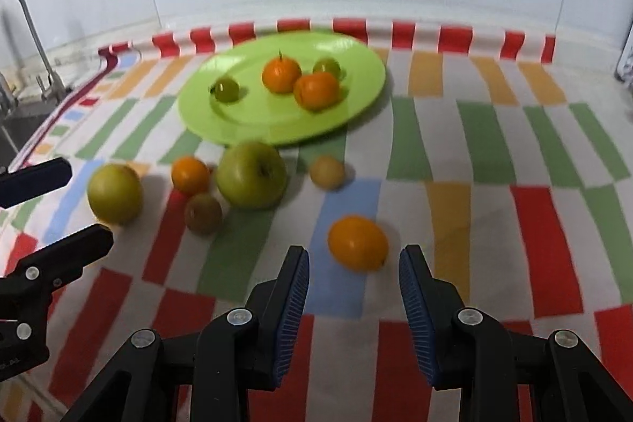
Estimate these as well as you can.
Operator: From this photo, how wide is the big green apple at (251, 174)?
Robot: Maybe 5.2 cm.
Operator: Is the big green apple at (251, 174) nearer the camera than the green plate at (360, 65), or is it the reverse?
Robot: The big green apple is nearer the lens.
